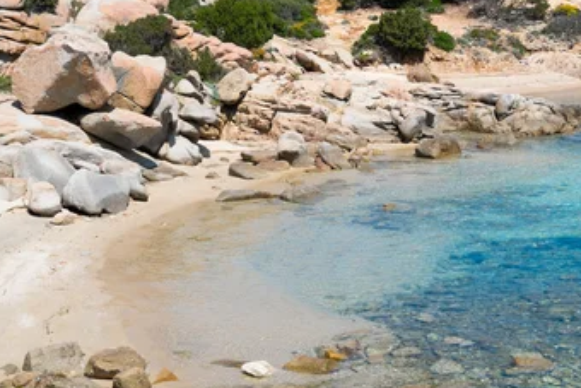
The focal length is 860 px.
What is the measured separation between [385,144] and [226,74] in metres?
4.98

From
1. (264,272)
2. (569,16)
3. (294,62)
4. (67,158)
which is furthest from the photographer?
(569,16)

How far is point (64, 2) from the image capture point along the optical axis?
25004 mm

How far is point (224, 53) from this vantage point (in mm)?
26181

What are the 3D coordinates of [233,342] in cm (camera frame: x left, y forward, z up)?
(63, 980, -166)

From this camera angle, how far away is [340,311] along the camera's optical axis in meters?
10.8

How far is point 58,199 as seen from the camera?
14392 millimetres

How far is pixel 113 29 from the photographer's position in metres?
24.7

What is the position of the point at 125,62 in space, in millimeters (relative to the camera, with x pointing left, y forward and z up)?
(3538, 18801, 2842)

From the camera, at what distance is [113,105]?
730 inches

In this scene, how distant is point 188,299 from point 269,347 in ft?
6.34

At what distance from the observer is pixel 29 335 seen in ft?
31.7

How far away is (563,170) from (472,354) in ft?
39.4

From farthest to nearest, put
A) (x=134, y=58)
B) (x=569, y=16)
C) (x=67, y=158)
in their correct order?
1. (x=569, y=16)
2. (x=134, y=58)
3. (x=67, y=158)

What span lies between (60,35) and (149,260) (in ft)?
22.3

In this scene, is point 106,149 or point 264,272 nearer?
point 264,272

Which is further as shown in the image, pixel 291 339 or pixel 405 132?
pixel 405 132

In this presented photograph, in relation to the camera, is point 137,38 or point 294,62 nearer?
point 137,38

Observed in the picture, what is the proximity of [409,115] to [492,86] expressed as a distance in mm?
11598

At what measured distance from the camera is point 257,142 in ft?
74.5

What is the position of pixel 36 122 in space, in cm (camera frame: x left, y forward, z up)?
(493, 1720, 141)

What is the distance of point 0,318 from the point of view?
10.1m

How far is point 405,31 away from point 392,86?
10.3 metres
